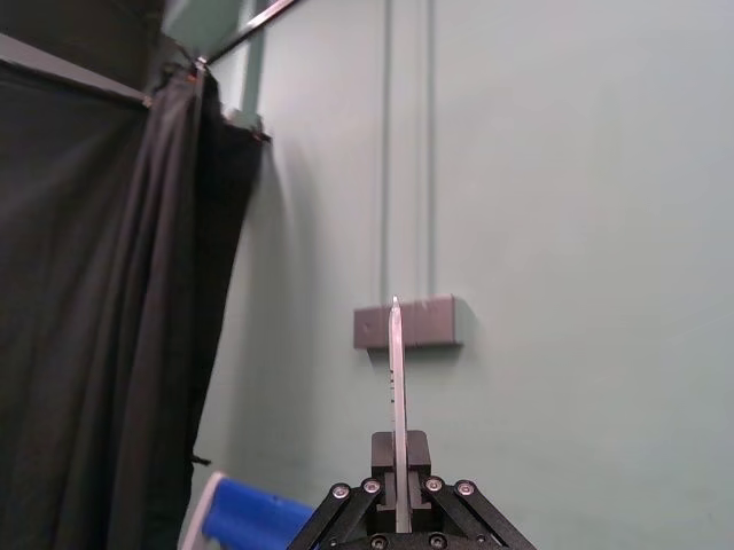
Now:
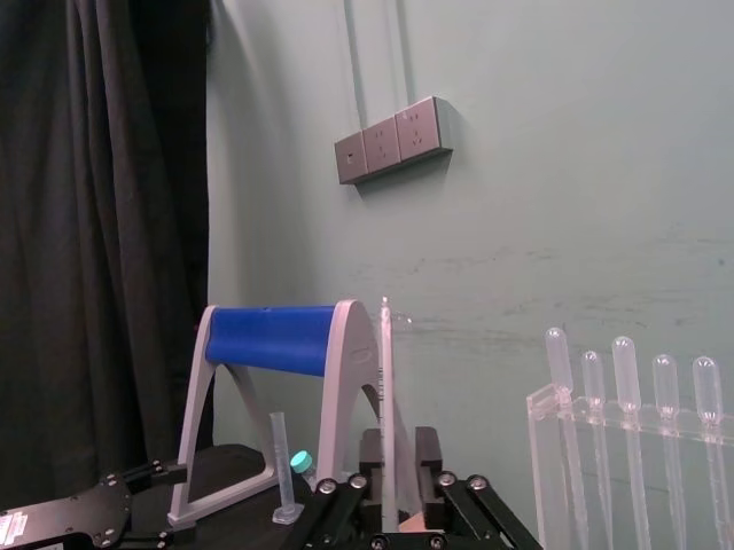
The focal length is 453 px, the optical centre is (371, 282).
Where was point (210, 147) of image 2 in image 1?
[233, 276]
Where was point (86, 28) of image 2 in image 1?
[155, 174]
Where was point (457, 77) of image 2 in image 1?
[474, 282]
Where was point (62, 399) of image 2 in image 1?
[22, 522]
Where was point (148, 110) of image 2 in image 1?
[190, 251]
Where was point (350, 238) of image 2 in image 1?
[353, 399]
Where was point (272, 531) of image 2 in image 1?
out of view
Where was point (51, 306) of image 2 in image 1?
[44, 417]
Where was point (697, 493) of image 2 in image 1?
out of view
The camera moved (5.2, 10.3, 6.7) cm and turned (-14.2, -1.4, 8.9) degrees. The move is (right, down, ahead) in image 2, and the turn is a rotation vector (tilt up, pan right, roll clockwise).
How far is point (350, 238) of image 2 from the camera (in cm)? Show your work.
Match in image 1: (353, 399)
Lens distortion: small
Without the rotation = (353, 399) rotated by (14.2, 1.4, -8.9) degrees = (374, 285)
Disparity in y = 285 − 238 = 47 px
Pixels from centre = 285 − 282 = 3 px
Depth = (focal length × move down − pixels from centre × move ahead) / disparity = (453 × 10.3 − 3 × 6.7) / 47 = (4665.9 − 20.1) / 47 = 4645.8 / 47 = 98.8 cm
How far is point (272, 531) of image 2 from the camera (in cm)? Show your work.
Match in image 1: out of view, so can't triangulate
Estimated depth ≈ 54.2 cm
